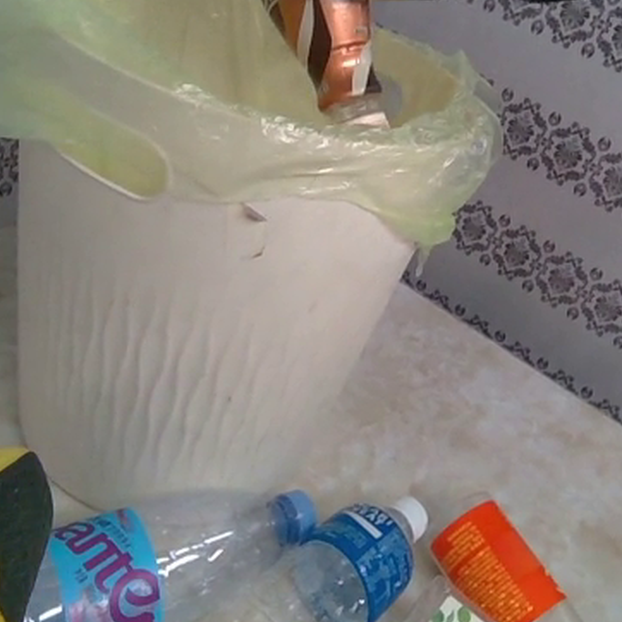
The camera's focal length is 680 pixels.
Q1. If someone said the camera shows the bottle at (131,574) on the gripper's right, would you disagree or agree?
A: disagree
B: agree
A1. A

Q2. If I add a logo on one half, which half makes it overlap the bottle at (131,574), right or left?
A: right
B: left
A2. B

